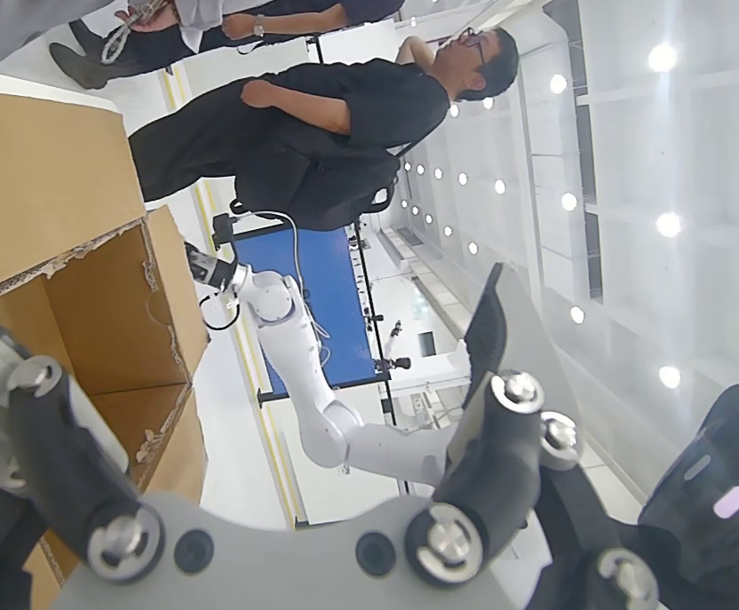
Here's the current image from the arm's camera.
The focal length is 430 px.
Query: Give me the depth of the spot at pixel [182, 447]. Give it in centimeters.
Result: 48.0
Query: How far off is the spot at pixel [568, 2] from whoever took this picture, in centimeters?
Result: 395.3
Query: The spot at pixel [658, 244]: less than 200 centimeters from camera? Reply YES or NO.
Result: NO
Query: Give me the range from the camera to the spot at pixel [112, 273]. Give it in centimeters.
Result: 46.7
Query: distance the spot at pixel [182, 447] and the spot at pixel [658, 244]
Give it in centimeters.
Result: 432.3
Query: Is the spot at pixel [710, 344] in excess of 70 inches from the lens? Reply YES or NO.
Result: YES
